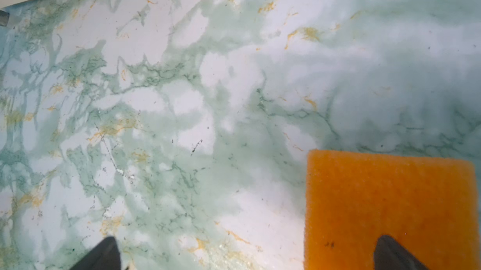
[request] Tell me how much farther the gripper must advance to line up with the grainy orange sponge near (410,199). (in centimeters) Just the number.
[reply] 1.9
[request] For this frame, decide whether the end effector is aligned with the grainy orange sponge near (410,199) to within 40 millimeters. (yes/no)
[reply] No
